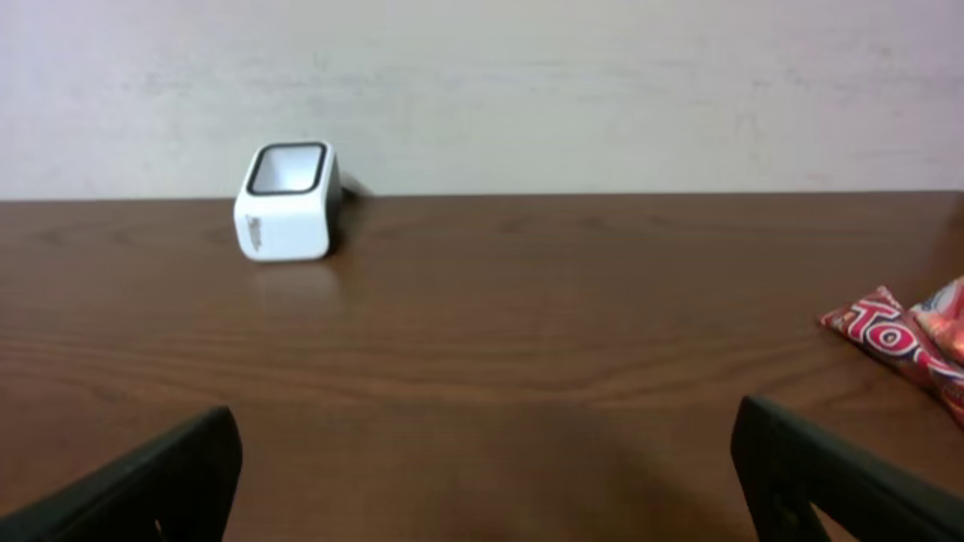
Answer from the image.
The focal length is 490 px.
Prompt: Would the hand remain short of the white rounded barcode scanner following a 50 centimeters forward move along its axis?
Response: no

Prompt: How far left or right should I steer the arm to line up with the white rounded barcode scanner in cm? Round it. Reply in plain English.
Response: To be in line with the white rounded barcode scanner, the fingertips should slide 18 centimeters to the left.

